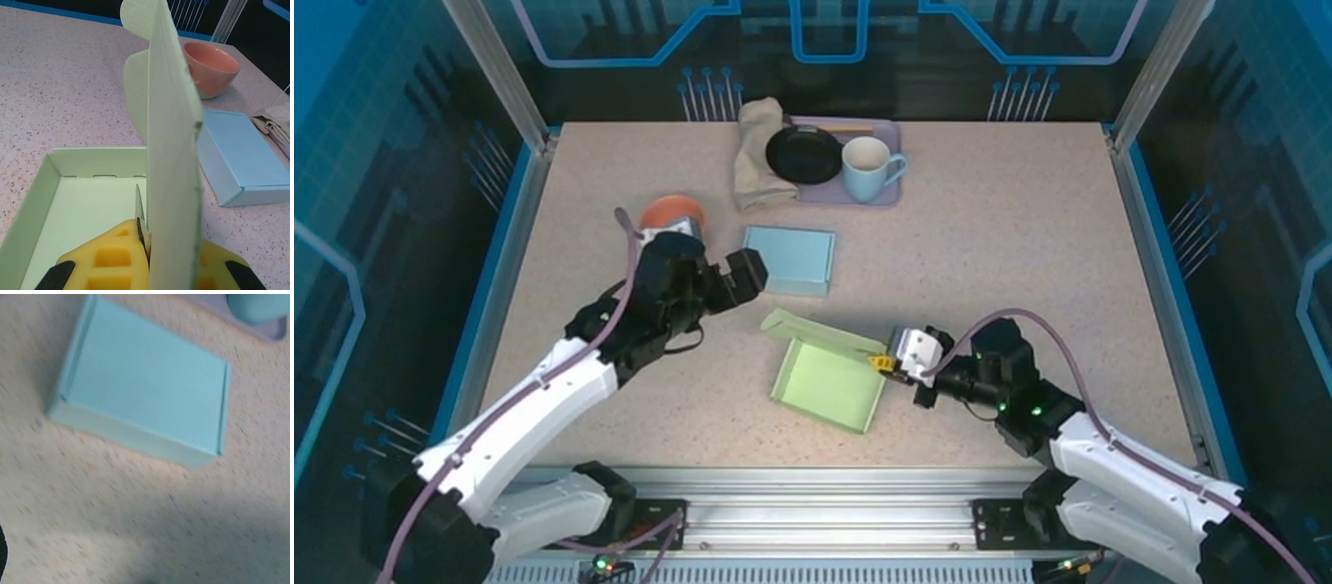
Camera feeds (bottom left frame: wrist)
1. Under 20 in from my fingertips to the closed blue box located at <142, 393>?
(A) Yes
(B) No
A
